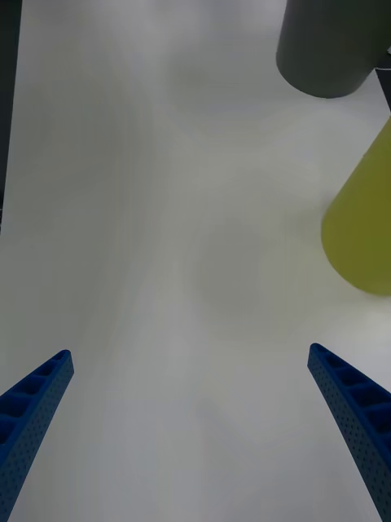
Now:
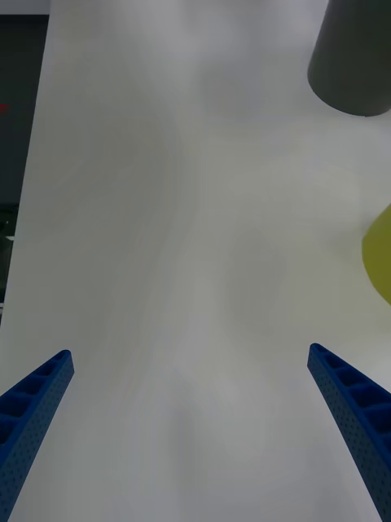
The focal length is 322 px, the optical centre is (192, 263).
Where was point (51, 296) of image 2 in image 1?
[36, 282]
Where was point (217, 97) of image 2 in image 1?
[186, 85]
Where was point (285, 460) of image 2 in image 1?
[243, 416]
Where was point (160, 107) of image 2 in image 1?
[131, 98]
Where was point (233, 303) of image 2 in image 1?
[199, 282]
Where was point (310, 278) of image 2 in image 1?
[271, 257]
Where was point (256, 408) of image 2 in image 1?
[219, 373]
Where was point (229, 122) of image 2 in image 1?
[197, 110]
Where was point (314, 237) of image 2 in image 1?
[275, 219]
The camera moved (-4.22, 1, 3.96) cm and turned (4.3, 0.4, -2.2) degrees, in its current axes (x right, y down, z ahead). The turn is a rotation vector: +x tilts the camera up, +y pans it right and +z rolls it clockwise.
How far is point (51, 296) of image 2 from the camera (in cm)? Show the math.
Match in image 1: (36, 282)
Lens distortion: small
With the camera's turn undone = (36, 282) rotated by (-4.3, -0.4, 2.2) degrees = (31, 300)
Disparity in x = 31 - 51 = -20 px
Pixels from centre = 31 - 192 = -161 px
Depth = (focal length * move right - pixels from centre * move ahead) / disparity = (322 * (-4.22) - (-161) * 3.96) / (-20) = (-1358.84 - (-637.56)) / (-20) = -721.28 / (-20) = 36.1 cm
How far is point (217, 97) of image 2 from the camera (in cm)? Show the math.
Match in image 1: (186, 85)
Lens distortion: small
With the camera's turn undone = (186, 85) rotated by (-4.3, -0.4, 2.2) degrees = (190, 115)
Disparity in x = 190 - 217 = -27 px
Pixels from centre = 190 - 192 = -2 px
Depth = (focal length * move right - pixels from centre * move ahead) / disparity = (322 * (-4.22) - (-2) * 3.96) / (-27) = (-1358.84 - (-7.92)) / (-27) = -1350.92 / (-27) = 50.0 cm
